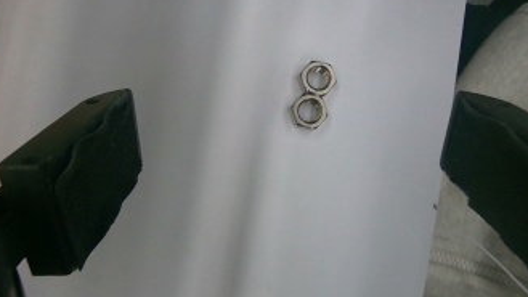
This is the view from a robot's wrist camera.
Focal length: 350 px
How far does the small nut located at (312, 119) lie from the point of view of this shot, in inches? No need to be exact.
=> 9 in
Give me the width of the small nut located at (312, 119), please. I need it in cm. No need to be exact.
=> 2 cm
